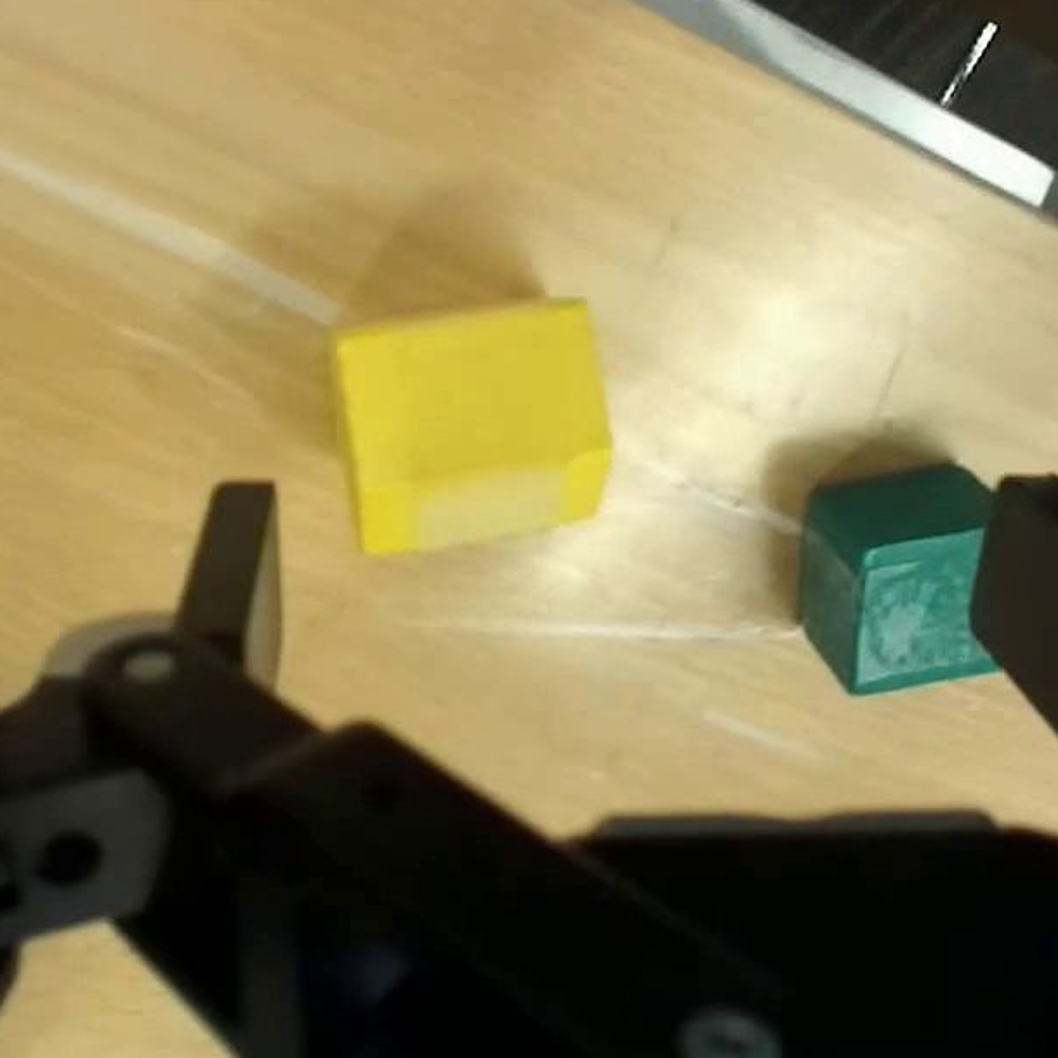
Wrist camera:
the loose yellow block @ (473, 423)-the green block @ (895, 579) closer to camera ... The loose yellow block.
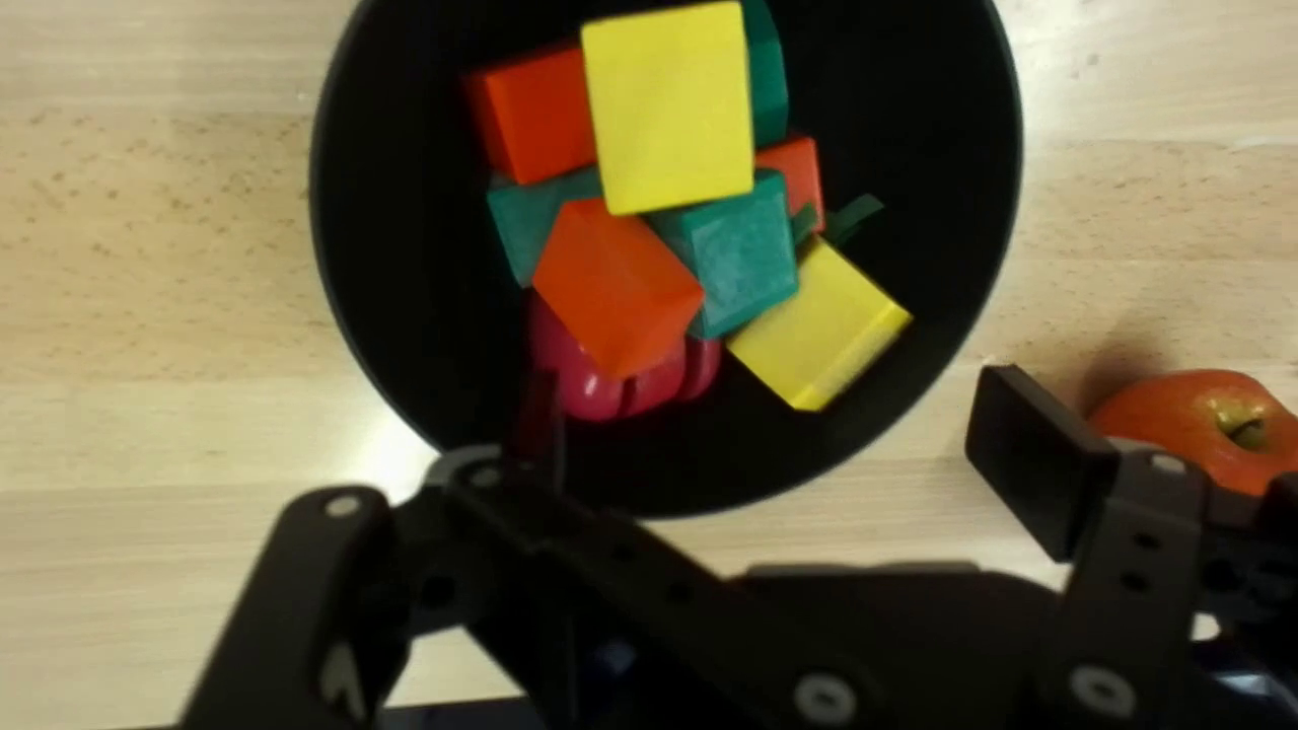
the orange block @ (614, 289)-the tilted yellow block @ (815, 323) closer to camera ... The orange block.
